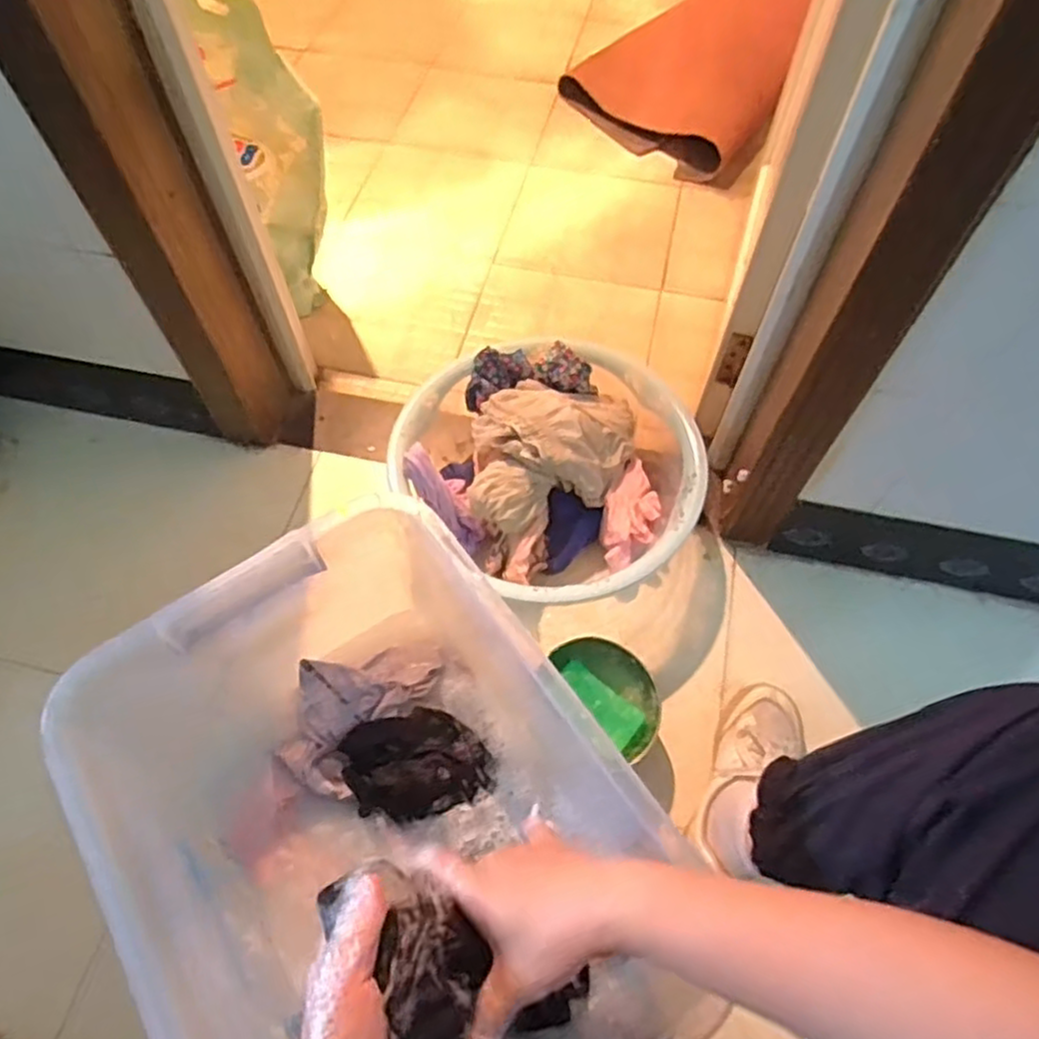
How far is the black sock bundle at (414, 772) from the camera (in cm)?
69.4
